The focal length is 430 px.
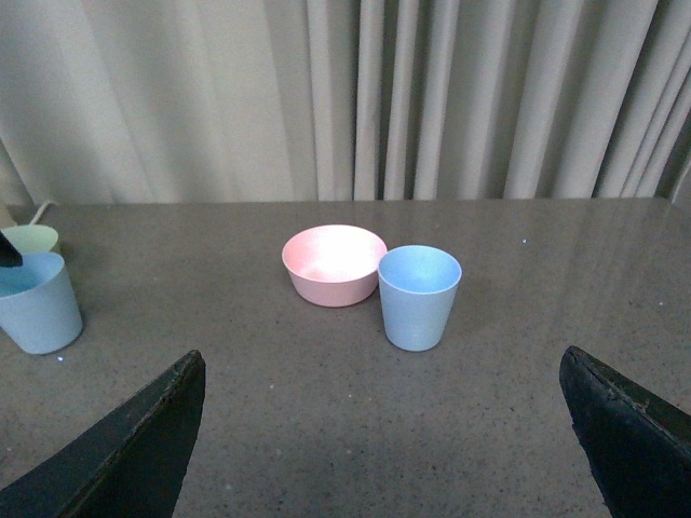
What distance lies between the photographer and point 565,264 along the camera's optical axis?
0.551m

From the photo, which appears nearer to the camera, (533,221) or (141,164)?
(533,221)

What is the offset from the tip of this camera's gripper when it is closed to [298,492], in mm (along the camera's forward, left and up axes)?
(209, 42, -143)

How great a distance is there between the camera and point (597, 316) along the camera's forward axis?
46.6cm

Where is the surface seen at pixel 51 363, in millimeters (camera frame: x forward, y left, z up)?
(419, 290, -98)

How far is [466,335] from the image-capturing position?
443 mm

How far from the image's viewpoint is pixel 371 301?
491mm

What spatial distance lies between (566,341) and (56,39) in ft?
2.465

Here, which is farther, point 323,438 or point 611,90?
point 611,90

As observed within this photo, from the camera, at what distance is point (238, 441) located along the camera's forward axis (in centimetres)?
34.4

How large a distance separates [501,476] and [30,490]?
0.328 m

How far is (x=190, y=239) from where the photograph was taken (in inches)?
24.24

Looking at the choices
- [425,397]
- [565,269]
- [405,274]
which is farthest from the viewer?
[565,269]

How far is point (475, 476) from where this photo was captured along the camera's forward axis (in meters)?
0.317

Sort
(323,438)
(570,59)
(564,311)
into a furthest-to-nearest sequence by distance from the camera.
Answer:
(570,59), (564,311), (323,438)

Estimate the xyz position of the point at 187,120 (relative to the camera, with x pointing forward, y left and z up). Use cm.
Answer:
(66.0, 24.4, 22.2)

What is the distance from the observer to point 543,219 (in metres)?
0.654

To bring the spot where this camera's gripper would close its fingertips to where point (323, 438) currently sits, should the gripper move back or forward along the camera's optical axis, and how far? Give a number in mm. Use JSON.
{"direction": "forward", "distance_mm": 246}

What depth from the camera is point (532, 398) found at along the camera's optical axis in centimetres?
37.5

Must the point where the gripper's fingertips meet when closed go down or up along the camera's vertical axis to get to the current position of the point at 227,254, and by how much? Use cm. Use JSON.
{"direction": "up", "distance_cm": 3.6}

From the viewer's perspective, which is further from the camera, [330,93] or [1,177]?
[1,177]

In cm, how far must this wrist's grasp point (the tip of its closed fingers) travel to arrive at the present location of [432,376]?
31.7

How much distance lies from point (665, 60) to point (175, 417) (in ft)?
2.388

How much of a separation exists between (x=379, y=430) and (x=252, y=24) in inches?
20.62

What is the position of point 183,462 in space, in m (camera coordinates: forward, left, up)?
(0.088, 0.034, -0.041)

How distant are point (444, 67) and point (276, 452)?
519 mm

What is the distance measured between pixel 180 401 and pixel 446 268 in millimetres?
358
